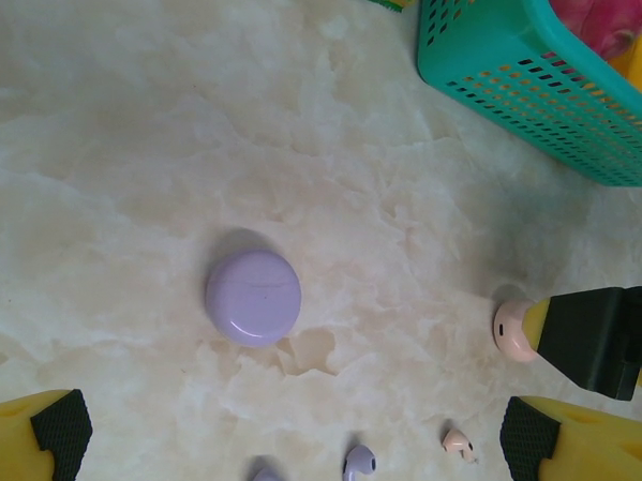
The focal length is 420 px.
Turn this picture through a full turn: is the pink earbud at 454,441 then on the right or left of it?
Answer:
right
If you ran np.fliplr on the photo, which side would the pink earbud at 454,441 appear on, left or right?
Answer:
left
